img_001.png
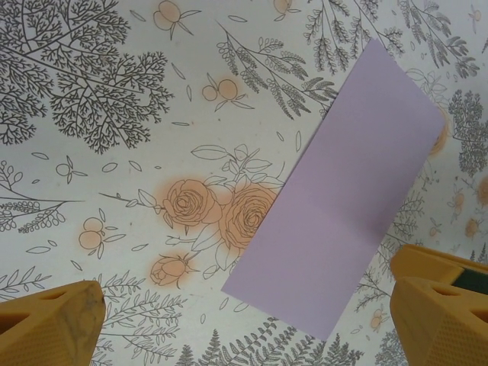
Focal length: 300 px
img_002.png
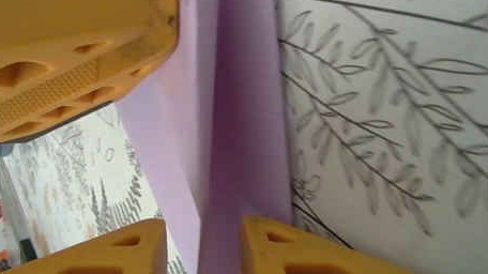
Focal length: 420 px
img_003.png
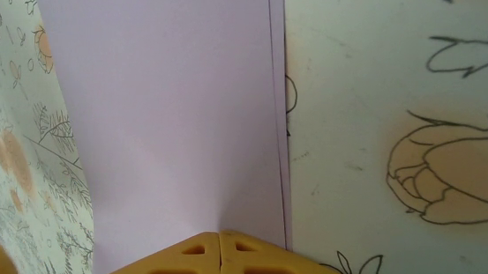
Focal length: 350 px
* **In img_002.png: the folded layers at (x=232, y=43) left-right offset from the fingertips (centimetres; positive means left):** -0.7
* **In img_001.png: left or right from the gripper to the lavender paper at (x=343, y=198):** right
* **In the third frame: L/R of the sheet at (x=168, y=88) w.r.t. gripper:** left
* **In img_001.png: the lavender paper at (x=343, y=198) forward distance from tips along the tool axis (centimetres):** 12.0
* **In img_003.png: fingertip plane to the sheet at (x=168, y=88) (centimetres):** 1.5
